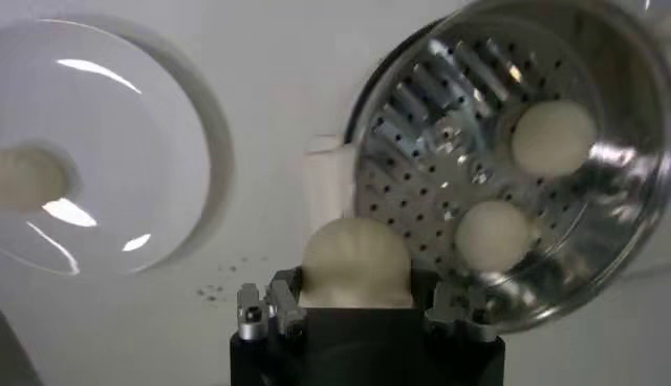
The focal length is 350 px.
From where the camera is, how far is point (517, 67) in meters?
0.343

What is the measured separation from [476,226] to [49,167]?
1.708ft

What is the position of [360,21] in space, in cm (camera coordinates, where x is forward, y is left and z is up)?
(45.3, -2.7, 22.9)

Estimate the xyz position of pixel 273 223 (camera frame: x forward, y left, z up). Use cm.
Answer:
(50.6, 9.6, -3.9)

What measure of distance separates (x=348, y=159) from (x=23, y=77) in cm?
41.5

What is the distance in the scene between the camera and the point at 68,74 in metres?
0.416

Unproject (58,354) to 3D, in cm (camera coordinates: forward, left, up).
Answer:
(51.8, 42.2, -23.5)

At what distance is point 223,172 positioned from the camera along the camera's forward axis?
47.7 cm

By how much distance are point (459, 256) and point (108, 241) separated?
0.460 m

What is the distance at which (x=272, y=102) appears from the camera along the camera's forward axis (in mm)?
462

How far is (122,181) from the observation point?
45.7cm

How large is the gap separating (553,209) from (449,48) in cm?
21.5

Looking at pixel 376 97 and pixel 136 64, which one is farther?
pixel 136 64

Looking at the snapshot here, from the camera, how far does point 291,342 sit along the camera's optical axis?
0.144m

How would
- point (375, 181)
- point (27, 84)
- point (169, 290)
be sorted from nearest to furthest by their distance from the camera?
1. point (375, 181)
2. point (27, 84)
3. point (169, 290)

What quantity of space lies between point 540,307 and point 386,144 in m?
0.220

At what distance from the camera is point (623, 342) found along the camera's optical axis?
65.6 cm

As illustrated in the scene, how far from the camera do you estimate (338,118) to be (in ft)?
1.574

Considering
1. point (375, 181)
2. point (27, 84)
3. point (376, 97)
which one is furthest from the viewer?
point (27, 84)

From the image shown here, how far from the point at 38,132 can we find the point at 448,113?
491 mm

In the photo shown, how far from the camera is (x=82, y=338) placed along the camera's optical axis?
0.515m

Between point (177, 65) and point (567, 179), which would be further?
point (177, 65)

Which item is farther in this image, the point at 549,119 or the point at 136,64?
the point at 136,64
